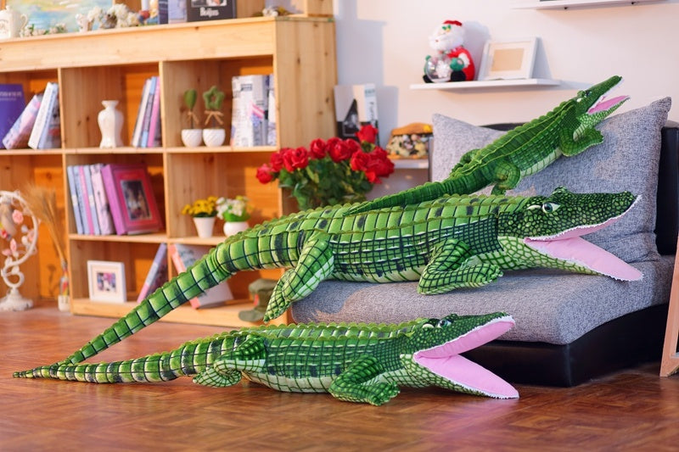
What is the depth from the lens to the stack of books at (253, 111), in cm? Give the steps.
Edge pixels: (253, 74), (253, 147)
Real size across the view ≈ 31.9 cm
Size in pixels = 147 − 74 = 73 px
Focal length ≈ 1090 px
Depth = focal length × real size ÷ size in pixels = 1090 × 31.9 ÷ 73 = 476.3 cm
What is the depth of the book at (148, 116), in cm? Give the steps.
Edge pixels: (153, 76), (143, 147)
Real size across the view ≈ 33.9 cm
Size in pixels = √((153 − 143)² + (147 − 76)²) = 72 px
Depth = focal length × real size ÷ size in pixels = 1090 × 33.9 ÷ 72 = 513.2 cm
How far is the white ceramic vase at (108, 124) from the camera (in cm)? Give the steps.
Edge pixels: (110, 99), (110, 148)
Real size across the view ≈ 23.6 cm
Size in pixels = 148 − 99 = 49 px
Depth = focal length × real size ÷ size in pixels = 1090 × 23.6 ÷ 49 = 525.0 cm
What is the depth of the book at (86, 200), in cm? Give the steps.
Edge pixels: (80, 165), (91, 234)
Real size across the view ≈ 34.5 cm
Size in pixels = √((91 − 80)² + (234 − 165)²) = 70 px
Depth = focal length × real size ÷ size in pixels = 1090 × 34.5 ÷ 70 = 537.2 cm
